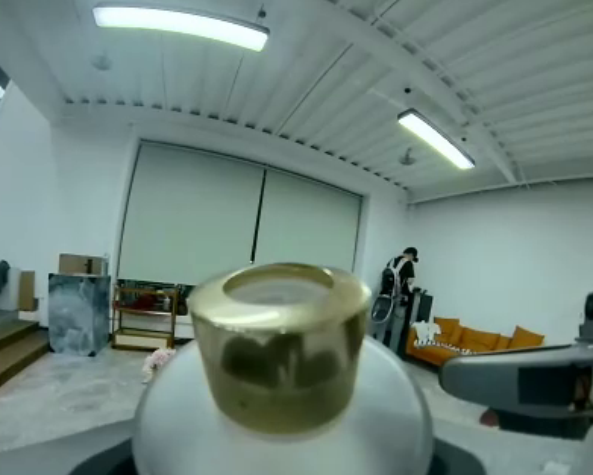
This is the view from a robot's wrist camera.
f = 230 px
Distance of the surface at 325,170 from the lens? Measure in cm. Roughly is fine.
approximately 355cm
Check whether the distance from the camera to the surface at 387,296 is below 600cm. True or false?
true
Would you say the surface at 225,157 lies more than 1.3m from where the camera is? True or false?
true
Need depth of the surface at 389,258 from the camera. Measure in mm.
approximately 3902mm
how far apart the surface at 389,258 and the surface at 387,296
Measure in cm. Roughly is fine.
approximately 81cm
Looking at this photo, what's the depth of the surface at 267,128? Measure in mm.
approximately 3071mm
